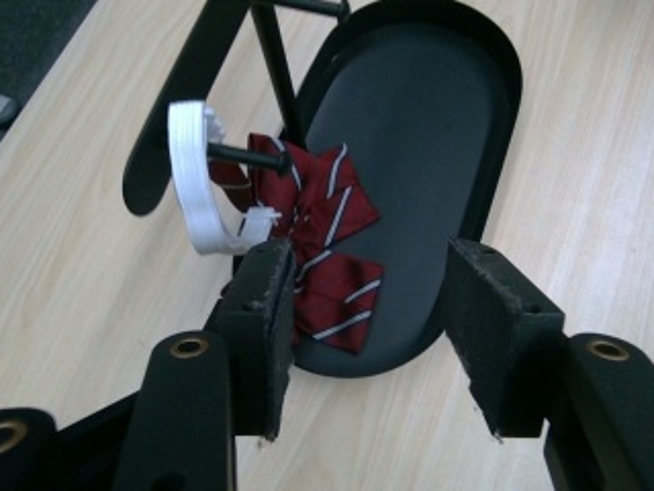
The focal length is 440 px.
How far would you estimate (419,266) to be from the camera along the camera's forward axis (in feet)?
1.010

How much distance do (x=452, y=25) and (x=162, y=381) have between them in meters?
0.380

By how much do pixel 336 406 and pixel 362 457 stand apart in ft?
0.115

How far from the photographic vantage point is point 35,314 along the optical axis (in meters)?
0.329

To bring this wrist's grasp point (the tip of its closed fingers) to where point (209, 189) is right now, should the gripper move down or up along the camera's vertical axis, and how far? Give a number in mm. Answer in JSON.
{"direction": "up", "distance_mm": 23}

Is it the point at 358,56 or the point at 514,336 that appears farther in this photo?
the point at 358,56

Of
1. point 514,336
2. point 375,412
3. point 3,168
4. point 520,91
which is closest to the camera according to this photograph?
point 514,336

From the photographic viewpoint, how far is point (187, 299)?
12.61 inches

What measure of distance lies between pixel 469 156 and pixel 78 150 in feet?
1.033

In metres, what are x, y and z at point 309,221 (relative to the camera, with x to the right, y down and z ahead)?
(-0.011, -0.015, 0.291)

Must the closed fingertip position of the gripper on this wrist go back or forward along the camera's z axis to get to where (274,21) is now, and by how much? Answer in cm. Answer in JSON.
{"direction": "forward", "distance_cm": 9.7}

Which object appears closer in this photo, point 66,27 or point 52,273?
point 52,273

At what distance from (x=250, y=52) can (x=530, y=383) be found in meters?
0.372

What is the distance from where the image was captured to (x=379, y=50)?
362mm

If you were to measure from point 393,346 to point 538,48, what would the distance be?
26.8cm

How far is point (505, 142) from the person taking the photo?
316mm

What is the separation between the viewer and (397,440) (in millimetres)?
280

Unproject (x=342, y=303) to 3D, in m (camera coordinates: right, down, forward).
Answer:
(0.011, 0.040, 0.302)

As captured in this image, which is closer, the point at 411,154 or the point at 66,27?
the point at 411,154

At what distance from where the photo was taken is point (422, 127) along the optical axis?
13.33 inches

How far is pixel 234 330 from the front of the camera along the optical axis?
72mm

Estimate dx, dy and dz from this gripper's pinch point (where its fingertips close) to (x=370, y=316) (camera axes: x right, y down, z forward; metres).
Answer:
(0.018, 0.041, 0.183)

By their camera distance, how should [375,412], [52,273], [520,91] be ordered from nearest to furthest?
[375,412] → [520,91] → [52,273]

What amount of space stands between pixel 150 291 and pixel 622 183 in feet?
1.156

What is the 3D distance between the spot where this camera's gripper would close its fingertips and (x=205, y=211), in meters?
0.053

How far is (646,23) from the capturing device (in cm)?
35.4

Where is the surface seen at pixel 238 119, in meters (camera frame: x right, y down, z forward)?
(-0.072, -0.103, 0.361)
